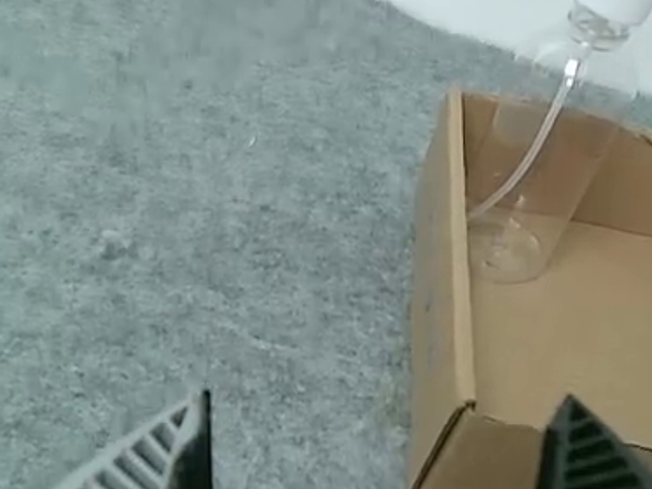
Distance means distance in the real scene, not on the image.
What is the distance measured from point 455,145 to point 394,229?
4.6 centimetres

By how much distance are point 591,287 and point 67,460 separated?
0.210 meters

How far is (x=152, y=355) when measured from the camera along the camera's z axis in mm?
244

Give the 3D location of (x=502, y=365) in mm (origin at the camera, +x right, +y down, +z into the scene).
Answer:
(63, 43, 280)

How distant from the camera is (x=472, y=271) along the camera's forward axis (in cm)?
31.3

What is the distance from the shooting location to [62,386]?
228 mm

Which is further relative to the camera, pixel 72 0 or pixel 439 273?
pixel 72 0

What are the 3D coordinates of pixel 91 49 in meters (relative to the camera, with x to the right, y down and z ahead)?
(-0.110, -0.092, 0.376)

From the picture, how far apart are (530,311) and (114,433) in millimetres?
164

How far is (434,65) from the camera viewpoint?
430 mm

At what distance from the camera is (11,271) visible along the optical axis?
26.2 cm

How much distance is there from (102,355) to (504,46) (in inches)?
12.77

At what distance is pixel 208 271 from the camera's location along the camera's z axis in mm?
280

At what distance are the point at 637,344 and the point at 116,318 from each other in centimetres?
19.1

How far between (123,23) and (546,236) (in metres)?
0.234

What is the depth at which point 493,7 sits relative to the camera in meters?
0.459

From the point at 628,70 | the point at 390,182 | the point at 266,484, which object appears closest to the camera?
the point at 266,484

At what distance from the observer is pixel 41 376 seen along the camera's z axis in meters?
0.230

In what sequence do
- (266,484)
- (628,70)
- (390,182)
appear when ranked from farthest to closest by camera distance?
(390,182), (628,70), (266,484)

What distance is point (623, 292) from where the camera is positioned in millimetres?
318

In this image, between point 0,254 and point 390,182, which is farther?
point 390,182

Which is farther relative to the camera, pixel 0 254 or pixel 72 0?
pixel 72 0

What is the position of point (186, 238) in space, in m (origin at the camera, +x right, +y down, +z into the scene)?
(-0.052, -0.002, 0.291)
